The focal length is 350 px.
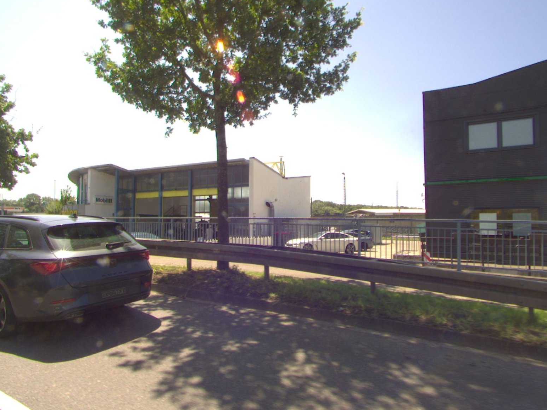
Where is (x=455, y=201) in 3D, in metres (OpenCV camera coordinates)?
(7.60, -0.15, 14.49)

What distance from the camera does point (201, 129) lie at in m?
8.47

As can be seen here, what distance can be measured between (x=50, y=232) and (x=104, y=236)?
621 millimetres

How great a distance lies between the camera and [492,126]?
14.1m

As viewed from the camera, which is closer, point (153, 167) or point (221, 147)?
point (221, 147)

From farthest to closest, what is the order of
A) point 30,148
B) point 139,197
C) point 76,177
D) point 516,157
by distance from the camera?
point 76,177, point 139,197, point 30,148, point 516,157

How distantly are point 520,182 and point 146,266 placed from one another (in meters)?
14.3

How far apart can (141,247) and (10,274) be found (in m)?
1.46

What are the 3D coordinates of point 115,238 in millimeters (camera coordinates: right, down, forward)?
(-2159, 439, 4756)

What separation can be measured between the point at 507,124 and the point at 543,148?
1530mm

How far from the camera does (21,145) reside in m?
14.7

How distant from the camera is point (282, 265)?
19.1 feet

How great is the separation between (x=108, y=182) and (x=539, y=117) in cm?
2987

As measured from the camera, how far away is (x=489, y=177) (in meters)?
13.9

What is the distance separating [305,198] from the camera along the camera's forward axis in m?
32.8

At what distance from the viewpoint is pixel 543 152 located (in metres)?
13.1

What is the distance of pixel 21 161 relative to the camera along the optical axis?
49.5 feet

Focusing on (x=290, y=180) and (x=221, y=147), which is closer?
(x=221, y=147)

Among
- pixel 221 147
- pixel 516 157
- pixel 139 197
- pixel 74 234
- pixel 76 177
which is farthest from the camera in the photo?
pixel 76 177

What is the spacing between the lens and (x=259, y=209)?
25.0 m

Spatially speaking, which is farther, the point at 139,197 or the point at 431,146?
the point at 139,197

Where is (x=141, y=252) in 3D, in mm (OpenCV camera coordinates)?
(-1823, 636, 4834)

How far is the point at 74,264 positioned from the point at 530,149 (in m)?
15.5
